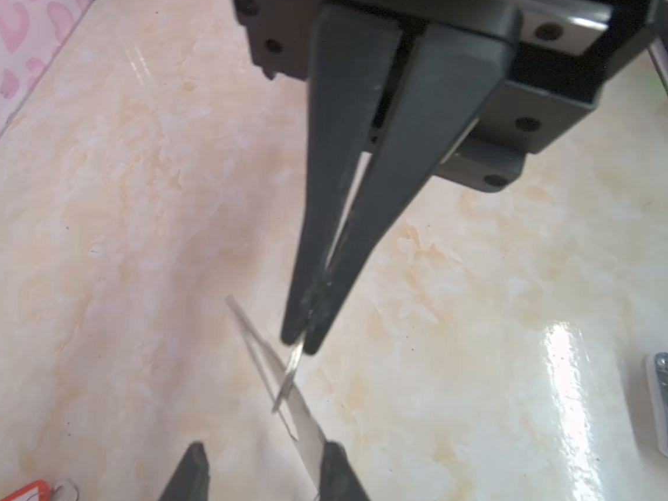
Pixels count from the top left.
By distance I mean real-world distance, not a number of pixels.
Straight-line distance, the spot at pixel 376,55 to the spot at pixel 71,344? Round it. 0.32 metres
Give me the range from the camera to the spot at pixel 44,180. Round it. 0.39 metres
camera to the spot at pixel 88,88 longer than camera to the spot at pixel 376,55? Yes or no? Yes
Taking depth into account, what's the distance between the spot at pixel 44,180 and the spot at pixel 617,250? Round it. 0.53 metres
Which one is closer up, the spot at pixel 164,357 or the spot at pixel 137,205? The spot at pixel 164,357
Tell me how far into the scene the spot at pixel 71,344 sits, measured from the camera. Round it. 0.30 metres
